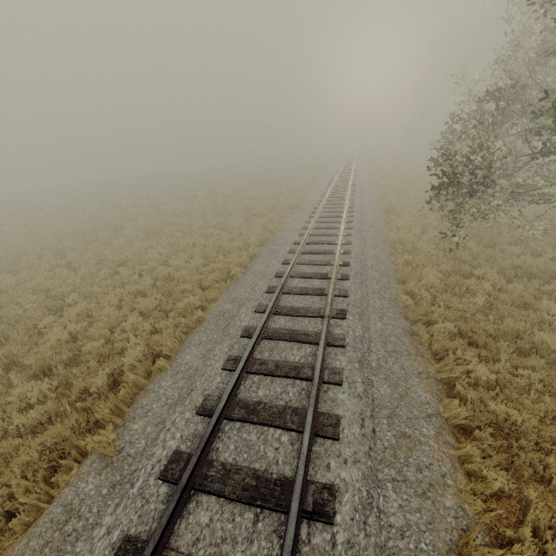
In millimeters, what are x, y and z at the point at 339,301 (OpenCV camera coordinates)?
(1743, 655, 7910)

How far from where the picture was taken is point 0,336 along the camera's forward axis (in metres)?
8.57

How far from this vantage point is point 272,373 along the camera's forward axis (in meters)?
5.62

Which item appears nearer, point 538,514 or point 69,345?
point 538,514

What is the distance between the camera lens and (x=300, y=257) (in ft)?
36.0

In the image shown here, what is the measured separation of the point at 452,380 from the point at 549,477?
1920 millimetres

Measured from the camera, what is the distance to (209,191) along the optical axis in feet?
95.4

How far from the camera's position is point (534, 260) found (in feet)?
32.4

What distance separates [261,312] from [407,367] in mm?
3795

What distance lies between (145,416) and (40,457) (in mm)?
1915

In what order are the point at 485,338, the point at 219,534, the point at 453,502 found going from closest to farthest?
the point at 219,534 < the point at 453,502 < the point at 485,338

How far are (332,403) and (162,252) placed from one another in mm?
11874

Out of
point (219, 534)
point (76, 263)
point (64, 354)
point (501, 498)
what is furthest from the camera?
point (76, 263)

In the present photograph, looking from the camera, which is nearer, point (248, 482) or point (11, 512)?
point (248, 482)

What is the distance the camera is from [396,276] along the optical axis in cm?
948

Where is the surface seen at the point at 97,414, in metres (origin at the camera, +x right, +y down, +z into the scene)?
(-3.40, 2.58, 5.25)

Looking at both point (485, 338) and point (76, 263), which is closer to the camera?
point (485, 338)

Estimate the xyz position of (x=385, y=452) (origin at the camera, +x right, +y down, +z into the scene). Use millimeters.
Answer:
(1646, 2673, 4266)

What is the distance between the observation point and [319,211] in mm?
16469

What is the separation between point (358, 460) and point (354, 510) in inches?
25.6

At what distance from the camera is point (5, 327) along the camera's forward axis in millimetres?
8734

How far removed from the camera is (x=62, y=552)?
3508 millimetres

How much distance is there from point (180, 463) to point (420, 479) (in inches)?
137
